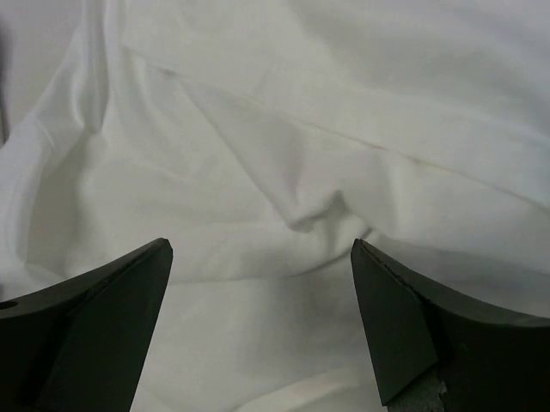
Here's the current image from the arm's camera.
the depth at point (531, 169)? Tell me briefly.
In camera coordinates, point (531, 169) has a depth of 14.9 cm.
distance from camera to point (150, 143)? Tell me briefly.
From the lens, point (150, 143) is about 24.5 cm away.
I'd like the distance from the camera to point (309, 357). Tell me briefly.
Looking through the camera, point (309, 357) is about 20.8 cm away.
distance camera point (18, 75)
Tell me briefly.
The camera is separated from point (18, 75) by 30.7 cm.
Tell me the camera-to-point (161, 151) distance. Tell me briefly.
The estimated depth of point (161, 151) from the camera is 24.1 cm.
